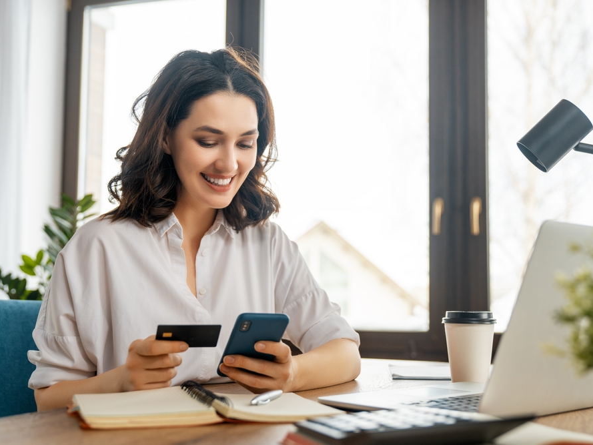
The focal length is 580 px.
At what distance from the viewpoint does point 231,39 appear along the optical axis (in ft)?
9.36

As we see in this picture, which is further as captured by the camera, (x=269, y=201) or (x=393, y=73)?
(x=393, y=73)

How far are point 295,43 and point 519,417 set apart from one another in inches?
98.0

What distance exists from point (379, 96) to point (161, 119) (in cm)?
146

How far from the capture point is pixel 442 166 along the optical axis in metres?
2.47

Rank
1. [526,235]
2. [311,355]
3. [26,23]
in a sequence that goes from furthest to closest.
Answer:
[26,23], [526,235], [311,355]

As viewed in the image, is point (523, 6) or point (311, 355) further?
point (523, 6)

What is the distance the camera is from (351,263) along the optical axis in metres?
2.61

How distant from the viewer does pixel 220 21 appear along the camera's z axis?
9.69ft

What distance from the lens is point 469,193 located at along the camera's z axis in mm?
2433

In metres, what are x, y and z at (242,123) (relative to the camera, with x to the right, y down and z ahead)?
(-0.13, -0.24, 1.39)

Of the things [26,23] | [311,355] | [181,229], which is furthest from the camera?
[26,23]

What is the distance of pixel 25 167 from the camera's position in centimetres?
291

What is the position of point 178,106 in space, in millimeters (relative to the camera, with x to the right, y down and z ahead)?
(-282, -277, 1396)

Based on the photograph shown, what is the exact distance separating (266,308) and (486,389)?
86 centimetres

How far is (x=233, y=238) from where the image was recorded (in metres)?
1.49

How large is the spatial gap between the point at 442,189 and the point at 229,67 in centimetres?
129

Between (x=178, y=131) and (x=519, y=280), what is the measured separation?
1.60 m

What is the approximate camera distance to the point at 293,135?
2.74 meters

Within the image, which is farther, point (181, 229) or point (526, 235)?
point (526, 235)

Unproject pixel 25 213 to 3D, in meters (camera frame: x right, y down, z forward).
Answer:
(-1.36, -0.05, 2.93)

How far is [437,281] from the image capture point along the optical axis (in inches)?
95.7

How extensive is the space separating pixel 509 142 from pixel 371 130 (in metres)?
0.59
